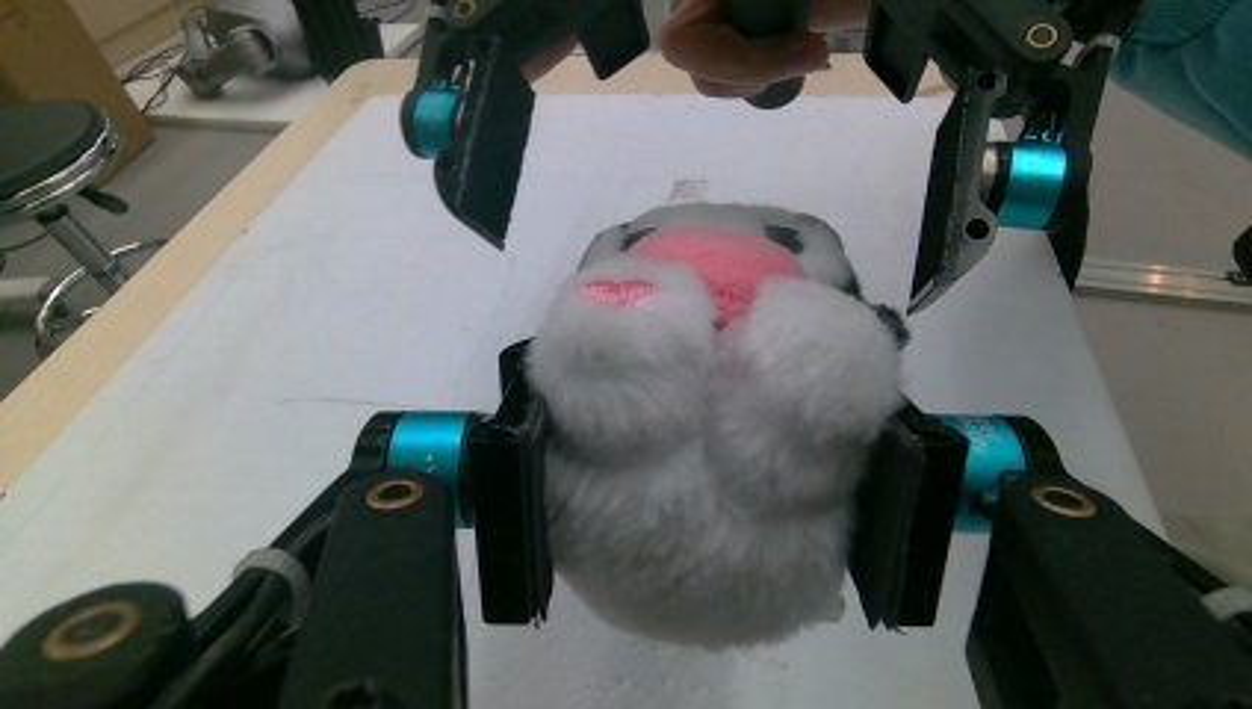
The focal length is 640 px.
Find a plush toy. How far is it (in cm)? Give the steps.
Location: (716, 350)
Edge pixels: (550, 416), (878, 433)
Size in the image = sqrt((878 - 550)^2 + (433 - 416)^2) = 328 px
True size ≈ 4.2 cm
Depth = focal length * true size / size in the image = 640 * 4.2 / 328 = 8.2 cm
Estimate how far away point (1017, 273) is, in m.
0.34
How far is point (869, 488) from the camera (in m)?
0.09
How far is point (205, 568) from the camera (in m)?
0.27
